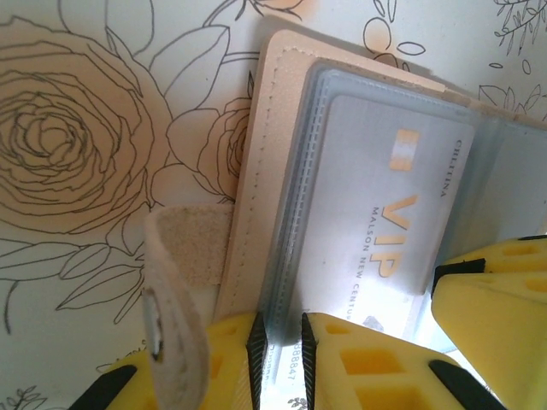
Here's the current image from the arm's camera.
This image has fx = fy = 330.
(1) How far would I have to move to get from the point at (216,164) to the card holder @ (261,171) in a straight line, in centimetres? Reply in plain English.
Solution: Measured point to point, the point at (216,164) and the card holder @ (261,171) are 1.1 centimetres apart.
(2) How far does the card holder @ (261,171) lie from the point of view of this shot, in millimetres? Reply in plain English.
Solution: In camera coordinates, the card holder @ (261,171) has a depth of 79 millimetres.
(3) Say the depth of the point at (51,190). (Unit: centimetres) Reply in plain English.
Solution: In this image, the depth of the point at (51,190) is roughly 6.4 centimetres.
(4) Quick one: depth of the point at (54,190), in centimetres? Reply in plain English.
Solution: The z-distance from the camera to the point at (54,190) is 6.4 centimetres.
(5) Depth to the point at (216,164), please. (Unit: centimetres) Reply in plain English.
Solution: The depth of the point at (216,164) is 7.8 centimetres.
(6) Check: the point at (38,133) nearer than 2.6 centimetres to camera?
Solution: Nope.
